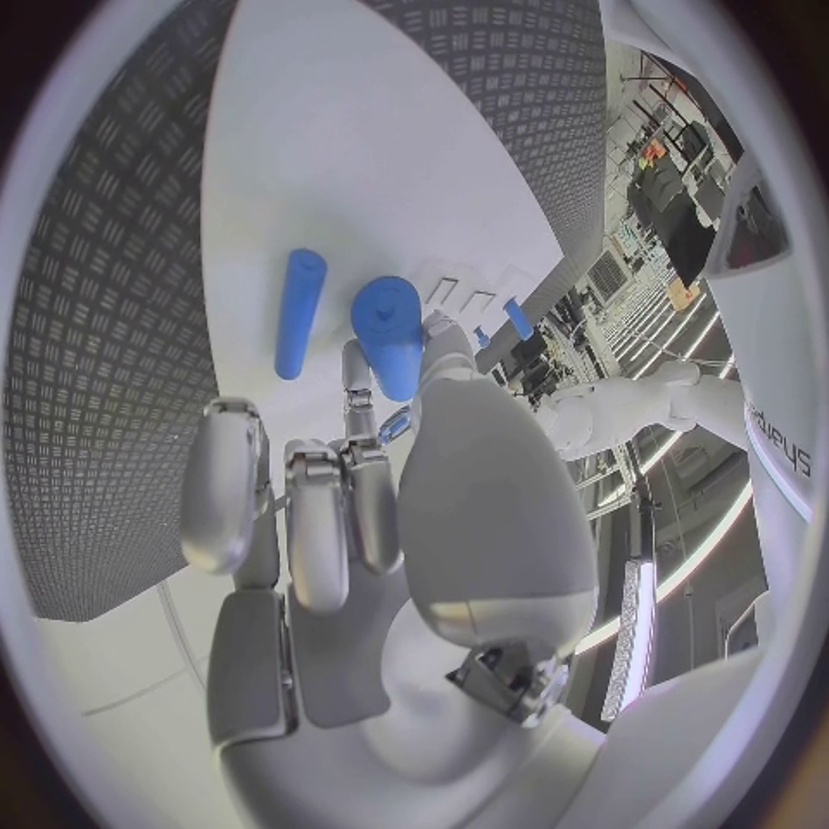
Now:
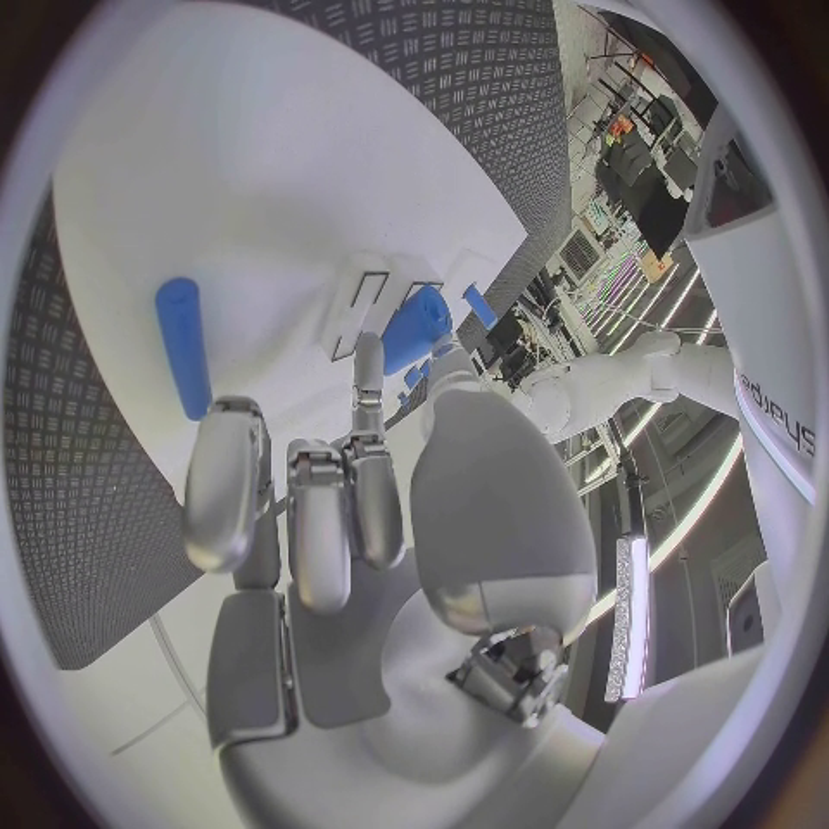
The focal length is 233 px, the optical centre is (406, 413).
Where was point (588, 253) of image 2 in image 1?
[615, 275]
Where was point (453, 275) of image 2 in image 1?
[501, 288]
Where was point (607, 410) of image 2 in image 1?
[626, 432]
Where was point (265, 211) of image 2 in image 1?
[378, 210]
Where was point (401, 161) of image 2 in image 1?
[480, 188]
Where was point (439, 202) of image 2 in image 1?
[500, 225]
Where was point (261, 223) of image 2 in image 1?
[373, 220]
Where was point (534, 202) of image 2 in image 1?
[572, 227]
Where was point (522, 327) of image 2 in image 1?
[546, 343]
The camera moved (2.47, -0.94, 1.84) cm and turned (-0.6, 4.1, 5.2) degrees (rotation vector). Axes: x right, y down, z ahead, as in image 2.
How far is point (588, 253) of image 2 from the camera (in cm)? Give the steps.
In image 1: (615, 275)
Lens distortion: too large to triangulate
Depth ≈ 160.4 cm
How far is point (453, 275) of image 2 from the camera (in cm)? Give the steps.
In image 1: (501, 288)
Lens distortion: too large to triangulate
Depth ≈ 19.8 cm
